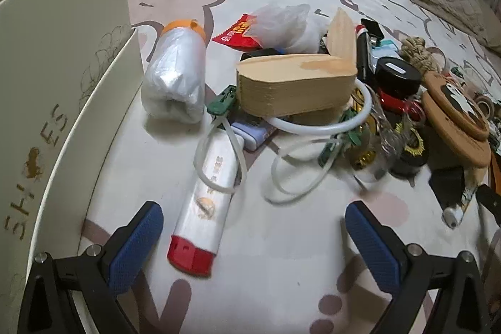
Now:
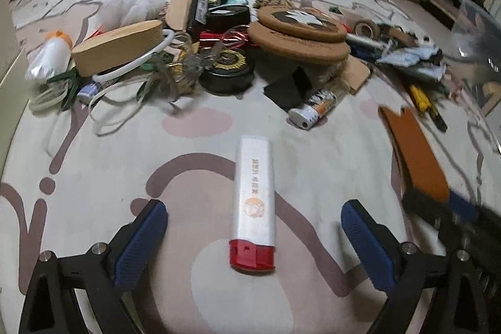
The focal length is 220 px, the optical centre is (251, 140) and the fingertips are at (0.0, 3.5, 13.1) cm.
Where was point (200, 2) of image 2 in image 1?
[368, 43]
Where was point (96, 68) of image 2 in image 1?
[278, 109]
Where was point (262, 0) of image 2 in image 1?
[412, 54]
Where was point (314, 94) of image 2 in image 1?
[460, 192]
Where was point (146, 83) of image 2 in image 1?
[333, 145]
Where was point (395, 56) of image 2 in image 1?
out of view
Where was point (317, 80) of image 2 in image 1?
[462, 175]
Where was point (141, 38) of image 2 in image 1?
[338, 85]
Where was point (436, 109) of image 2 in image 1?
out of view
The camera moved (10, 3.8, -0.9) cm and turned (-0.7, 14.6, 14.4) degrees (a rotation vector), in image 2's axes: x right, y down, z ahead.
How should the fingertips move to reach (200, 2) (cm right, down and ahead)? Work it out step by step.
Match in image 1: (368, 43)
Lens distortion: too large to triangulate
Estimated depth ≈ 21.4 cm
Right of the camera ≈ -6.0 cm
Down from the camera ≈ -16.1 cm
From the fingertips = (right, down, depth) − fingertips = (-6.0, -16.1, 21.4) − (0.0, 3.5, 13.1) = (-6.0, -19.6, 8.3) cm
If I closed now, would that point be between the fingertips? no
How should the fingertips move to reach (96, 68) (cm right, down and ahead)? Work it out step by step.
Match in image 1: (278, 109)
Lens distortion: too large to triangulate
Estimated depth ≈ 13.5 cm
Right of the camera ≈ -12.4 cm
Down from the camera ≈ -5.7 cm
From the fingertips = (right, down, depth) − fingertips = (-12.4, -5.7, 13.5) − (0.0, 3.5, 13.1) = (-12.4, -9.2, 0.4) cm
If I closed now, would that point be between the fingertips? no
